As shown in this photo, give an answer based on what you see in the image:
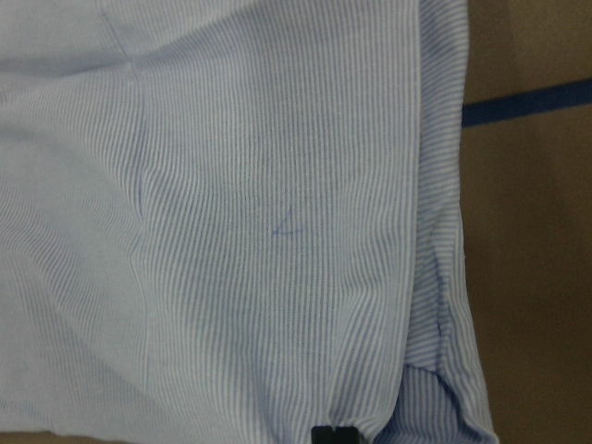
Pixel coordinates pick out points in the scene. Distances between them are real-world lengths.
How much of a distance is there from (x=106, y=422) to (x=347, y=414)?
16.5cm

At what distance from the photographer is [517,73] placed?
0.576 feet

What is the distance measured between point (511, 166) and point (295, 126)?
94 millimetres

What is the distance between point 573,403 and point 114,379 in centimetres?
22.6

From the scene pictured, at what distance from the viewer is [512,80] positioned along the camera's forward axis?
176 millimetres

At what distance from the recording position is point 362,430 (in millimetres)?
149

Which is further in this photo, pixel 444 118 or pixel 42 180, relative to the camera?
pixel 42 180

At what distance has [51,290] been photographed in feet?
0.83

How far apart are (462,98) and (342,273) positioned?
0.09 metres

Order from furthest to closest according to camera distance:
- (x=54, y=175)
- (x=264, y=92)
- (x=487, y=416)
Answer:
(x=54, y=175)
(x=264, y=92)
(x=487, y=416)

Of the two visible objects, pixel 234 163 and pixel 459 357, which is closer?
pixel 459 357

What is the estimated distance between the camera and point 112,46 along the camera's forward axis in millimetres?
227

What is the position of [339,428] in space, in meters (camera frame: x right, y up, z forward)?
(0.014, -0.070, 0.143)

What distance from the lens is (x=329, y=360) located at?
0.18m

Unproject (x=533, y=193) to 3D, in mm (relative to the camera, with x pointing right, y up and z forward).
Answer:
(98, 11, 177)

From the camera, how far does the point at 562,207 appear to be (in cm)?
17.4

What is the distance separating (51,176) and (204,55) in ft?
0.42

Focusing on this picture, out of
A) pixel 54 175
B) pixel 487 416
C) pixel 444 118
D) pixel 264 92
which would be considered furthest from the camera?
pixel 54 175

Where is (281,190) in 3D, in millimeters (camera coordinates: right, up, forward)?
(-7, 14, 192)

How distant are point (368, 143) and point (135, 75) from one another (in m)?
0.13

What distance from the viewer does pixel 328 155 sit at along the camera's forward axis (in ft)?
0.62

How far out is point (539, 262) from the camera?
0.586ft

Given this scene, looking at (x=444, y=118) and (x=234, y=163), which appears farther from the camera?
(x=234, y=163)
